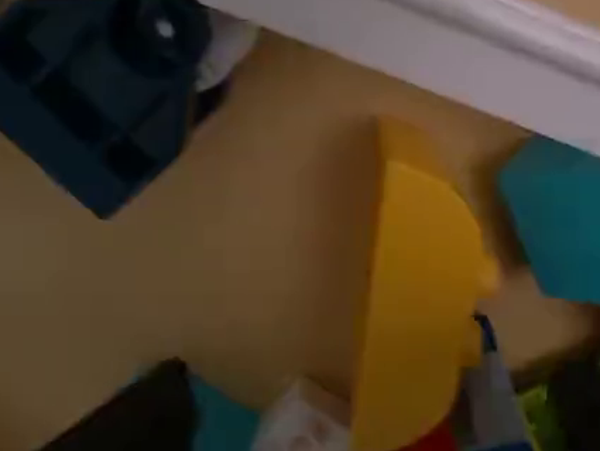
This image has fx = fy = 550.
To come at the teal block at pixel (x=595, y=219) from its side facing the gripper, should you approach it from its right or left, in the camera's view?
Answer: Left
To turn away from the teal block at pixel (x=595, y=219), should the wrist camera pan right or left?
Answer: Left
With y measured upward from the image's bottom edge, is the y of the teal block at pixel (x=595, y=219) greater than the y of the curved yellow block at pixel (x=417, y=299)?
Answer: Yes
